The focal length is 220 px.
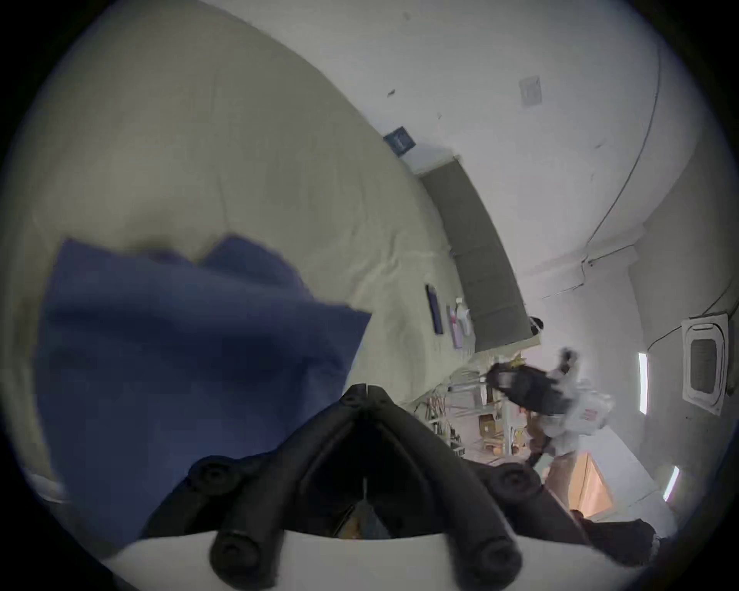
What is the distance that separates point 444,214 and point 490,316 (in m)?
0.602

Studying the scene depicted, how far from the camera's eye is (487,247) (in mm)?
969

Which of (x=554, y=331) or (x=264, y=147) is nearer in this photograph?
(x=264, y=147)

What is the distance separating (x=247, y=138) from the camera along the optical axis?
7.72 inches

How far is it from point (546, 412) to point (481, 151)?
62.66 inches

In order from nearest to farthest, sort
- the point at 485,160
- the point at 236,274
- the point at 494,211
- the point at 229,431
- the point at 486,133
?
1. the point at 229,431
2. the point at 236,274
3. the point at 486,133
4. the point at 485,160
5. the point at 494,211

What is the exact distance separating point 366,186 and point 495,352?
0.884m

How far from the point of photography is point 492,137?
40.73 inches

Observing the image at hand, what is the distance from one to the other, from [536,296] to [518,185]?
2.783 metres

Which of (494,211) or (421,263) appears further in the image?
(494,211)

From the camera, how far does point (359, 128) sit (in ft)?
2.120

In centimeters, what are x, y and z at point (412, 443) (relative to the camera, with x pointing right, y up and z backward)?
(1.4, -5.0, -6.3)

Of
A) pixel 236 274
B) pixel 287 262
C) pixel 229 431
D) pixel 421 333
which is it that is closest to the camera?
pixel 229 431

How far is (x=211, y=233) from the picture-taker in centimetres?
14.5

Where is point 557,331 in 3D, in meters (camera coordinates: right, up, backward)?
(3.495, -0.654, -3.042)

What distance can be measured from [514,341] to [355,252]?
0.871m

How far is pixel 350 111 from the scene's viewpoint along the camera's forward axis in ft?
2.134

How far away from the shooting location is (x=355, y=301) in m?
0.296

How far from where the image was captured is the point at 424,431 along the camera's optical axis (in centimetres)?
6.8

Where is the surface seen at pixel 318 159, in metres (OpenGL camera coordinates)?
(-0.089, 0.238, -0.324)

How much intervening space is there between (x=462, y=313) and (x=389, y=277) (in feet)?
1.935

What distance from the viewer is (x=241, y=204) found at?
17.8 cm
